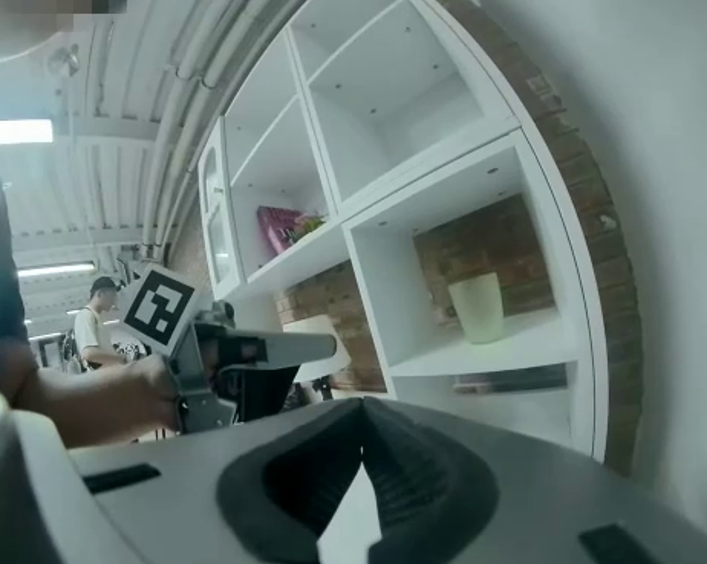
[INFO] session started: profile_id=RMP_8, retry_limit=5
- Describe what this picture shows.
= A wrist or gripper camera looks past dark gripper fingers at a white shelving unit against a brick wall, with a hand near another gripper bearing a black-and-white marker and a person in a cap in the background.
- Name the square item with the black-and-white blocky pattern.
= It is a printed fiducial marker.
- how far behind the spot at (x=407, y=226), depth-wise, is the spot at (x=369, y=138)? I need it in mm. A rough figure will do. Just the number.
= 74
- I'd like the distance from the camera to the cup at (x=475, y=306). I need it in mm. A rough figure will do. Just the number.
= 301
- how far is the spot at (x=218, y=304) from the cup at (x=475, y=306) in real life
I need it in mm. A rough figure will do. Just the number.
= 323
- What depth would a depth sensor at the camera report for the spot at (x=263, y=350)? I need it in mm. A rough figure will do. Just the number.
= 182
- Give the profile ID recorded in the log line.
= RMP_8
